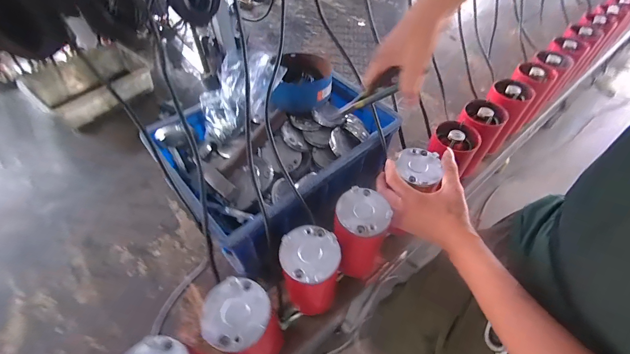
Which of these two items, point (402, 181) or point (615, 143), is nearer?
point (615, 143)

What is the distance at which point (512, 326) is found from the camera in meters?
0.312

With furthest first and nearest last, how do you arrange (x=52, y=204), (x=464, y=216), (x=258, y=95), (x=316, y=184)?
(x=52, y=204) > (x=258, y=95) > (x=316, y=184) > (x=464, y=216)

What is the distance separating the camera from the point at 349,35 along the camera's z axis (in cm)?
105.3

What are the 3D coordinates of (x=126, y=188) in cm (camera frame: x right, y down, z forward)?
(-40.9, 2.6, 64.1)

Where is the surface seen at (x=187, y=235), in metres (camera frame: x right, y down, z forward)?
(-0.246, 0.113, 0.570)

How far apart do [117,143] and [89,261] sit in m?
0.355

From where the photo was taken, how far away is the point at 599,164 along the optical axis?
0.969 ft

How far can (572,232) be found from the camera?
316 mm

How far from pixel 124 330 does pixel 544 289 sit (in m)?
0.612

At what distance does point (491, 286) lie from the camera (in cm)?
34.8

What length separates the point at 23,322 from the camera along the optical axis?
481 millimetres

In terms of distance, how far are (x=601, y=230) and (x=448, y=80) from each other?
70.9cm

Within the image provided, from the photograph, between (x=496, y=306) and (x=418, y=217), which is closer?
(x=496, y=306)

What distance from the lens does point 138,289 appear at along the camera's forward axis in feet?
1.689

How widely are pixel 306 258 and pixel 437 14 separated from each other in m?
0.322

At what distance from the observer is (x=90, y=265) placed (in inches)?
21.18

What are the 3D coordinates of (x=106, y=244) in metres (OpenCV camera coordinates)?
(-0.399, 0.129, 0.566)

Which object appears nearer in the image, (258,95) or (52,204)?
(258,95)

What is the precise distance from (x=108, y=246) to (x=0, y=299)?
191mm

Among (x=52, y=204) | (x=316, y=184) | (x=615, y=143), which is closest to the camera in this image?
(x=615, y=143)

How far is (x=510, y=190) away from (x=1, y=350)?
6.361ft

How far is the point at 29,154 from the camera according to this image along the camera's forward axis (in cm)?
70.1
